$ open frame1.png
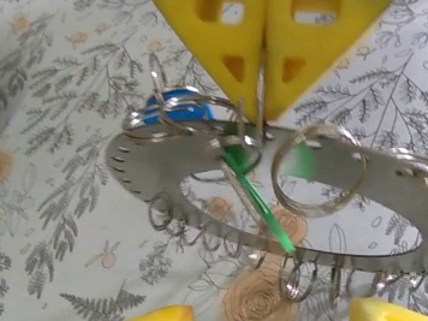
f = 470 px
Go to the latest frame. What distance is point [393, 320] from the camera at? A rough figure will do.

8 cm

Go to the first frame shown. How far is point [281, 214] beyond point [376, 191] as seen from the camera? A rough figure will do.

13 cm

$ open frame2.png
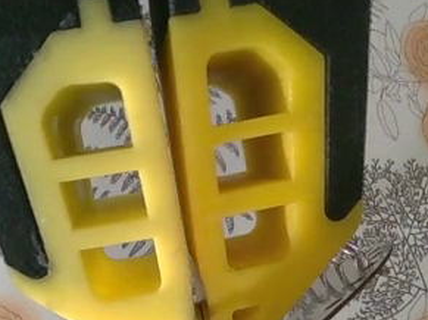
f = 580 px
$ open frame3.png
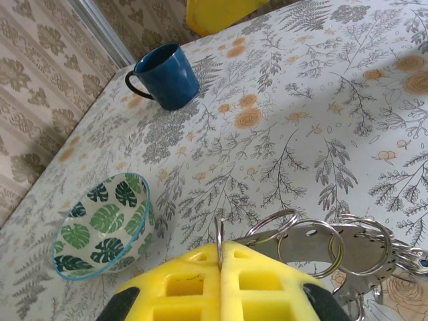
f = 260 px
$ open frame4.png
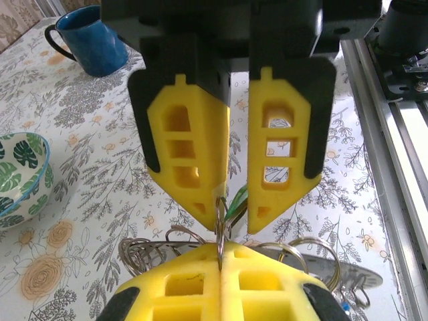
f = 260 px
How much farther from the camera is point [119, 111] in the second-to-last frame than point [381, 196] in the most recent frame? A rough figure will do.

33 cm

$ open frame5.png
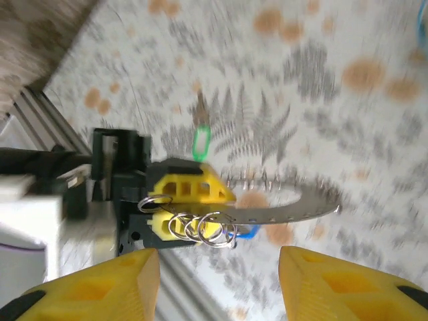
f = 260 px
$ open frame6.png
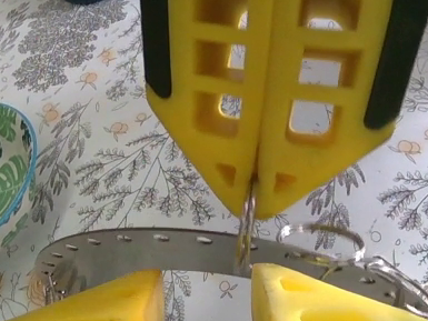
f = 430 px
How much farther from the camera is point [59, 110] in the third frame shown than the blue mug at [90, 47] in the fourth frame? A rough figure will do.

20 cm

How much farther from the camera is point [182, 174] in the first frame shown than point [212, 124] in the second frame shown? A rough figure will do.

7 cm

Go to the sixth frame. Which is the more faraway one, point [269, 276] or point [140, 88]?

Point [140, 88]

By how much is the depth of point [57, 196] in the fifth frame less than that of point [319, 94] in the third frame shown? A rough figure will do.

22 cm

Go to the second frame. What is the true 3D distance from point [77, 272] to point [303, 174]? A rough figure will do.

4 cm

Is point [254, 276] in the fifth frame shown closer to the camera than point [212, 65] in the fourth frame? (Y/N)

N

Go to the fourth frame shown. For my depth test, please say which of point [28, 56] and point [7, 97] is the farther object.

Point [28, 56]

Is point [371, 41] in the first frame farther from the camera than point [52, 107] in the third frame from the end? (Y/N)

N

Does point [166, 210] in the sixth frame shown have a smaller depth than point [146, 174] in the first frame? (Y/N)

N

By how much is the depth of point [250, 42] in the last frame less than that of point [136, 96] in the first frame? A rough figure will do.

25 cm

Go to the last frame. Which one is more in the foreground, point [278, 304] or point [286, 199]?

Point [278, 304]

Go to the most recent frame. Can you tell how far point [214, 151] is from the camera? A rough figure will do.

9 cm

